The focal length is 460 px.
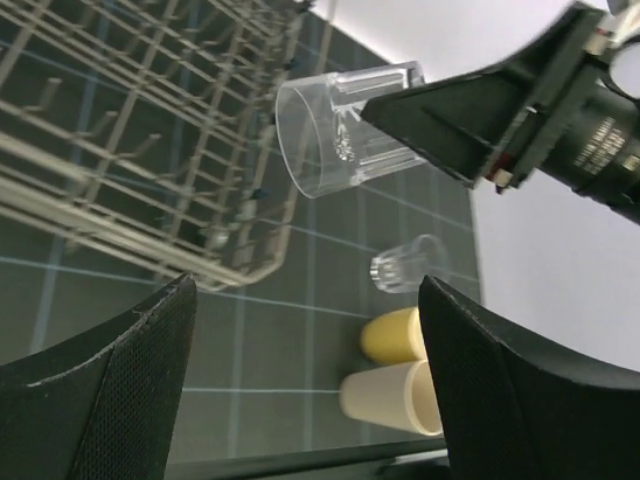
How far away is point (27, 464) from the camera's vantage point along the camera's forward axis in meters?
0.062

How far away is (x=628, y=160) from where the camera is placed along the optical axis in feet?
0.799

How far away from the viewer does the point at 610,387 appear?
0.208ft

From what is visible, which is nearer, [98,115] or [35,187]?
[35,187]

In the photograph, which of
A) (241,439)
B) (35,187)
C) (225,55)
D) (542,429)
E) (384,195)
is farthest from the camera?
(384,195)

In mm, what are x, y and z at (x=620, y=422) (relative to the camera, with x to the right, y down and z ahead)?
(36, 22, 55)

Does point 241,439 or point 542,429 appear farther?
point 241,439

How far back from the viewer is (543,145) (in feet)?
0.797

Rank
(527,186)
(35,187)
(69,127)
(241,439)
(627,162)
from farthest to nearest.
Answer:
(527,186), (241,439), (69,127), (35,187), (627,162)

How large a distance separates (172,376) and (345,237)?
1.936 feet

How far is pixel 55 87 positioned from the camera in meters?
0.473

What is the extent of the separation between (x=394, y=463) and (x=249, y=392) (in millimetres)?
264

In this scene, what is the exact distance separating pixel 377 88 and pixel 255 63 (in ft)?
1.338

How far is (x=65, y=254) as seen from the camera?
1.455 ft

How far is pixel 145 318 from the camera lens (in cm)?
11.0

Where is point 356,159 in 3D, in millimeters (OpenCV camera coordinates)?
(22, -49, 280)

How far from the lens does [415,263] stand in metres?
0.769

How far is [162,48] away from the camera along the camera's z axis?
56.2 centimetres

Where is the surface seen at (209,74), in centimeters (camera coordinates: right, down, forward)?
(-14.6, -22.0, 60.2)

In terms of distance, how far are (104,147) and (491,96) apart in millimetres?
412

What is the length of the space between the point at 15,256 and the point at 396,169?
0.355m

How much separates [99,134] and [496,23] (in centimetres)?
74.1

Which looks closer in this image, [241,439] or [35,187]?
[35,187]
